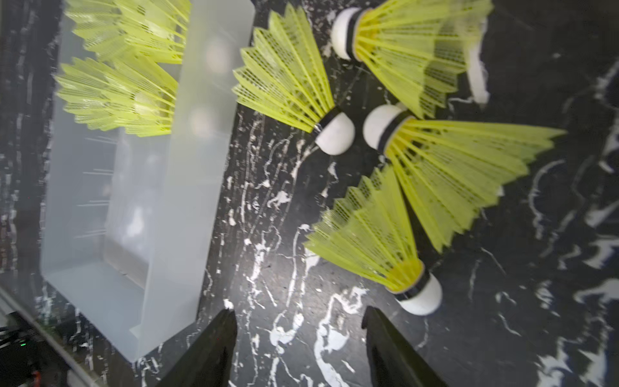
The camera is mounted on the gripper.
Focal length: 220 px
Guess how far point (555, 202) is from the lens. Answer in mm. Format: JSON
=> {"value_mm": 115}
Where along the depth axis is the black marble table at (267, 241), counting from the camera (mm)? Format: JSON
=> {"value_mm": 185}
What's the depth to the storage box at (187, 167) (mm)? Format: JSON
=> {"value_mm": 165}
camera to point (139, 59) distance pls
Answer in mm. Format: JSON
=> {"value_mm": 173}
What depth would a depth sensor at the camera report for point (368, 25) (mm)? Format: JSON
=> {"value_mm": 122}
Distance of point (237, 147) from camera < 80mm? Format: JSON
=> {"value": false}
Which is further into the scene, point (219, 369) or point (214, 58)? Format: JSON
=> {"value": "point (214, 58)"}
